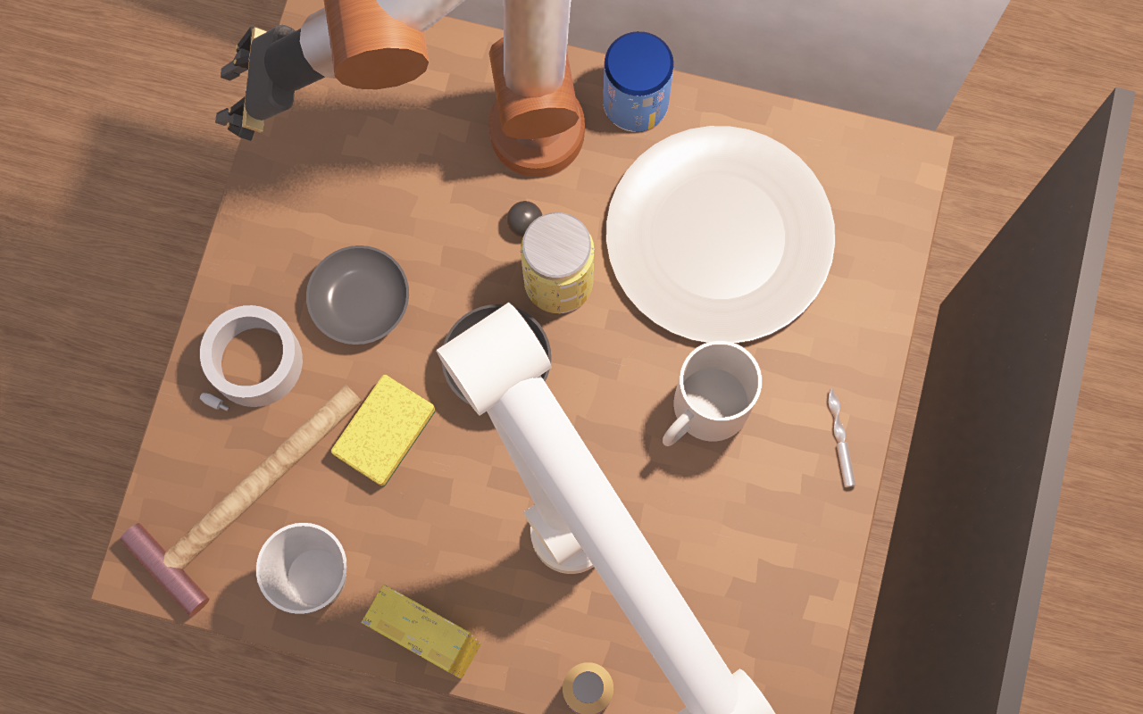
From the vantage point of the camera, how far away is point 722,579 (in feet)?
5.45

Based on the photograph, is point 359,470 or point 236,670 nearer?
point 359,470

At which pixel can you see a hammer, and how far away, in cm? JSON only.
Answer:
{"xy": [230, 507], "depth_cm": 165.7}

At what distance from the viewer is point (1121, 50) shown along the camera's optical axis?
248.0 centimetres

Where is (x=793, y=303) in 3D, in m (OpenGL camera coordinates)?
(0.240, 0.058, -1.717)

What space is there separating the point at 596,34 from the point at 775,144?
1.256 ft

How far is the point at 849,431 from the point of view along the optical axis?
1697mm

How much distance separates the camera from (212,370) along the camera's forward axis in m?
1.67

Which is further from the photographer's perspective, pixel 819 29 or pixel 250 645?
pixel 250 645

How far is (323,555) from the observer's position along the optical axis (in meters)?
1.67

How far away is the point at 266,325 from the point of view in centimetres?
170.9

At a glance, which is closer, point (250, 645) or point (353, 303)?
point (353, 303)

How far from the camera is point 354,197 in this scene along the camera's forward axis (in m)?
1.76

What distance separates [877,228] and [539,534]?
533 mm

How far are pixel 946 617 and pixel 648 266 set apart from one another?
517 millimetres

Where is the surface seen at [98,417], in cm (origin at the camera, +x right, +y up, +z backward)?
(-70.1, -8.9, -235.3)

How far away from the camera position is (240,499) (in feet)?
5.44

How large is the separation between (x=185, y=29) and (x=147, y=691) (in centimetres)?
102.3
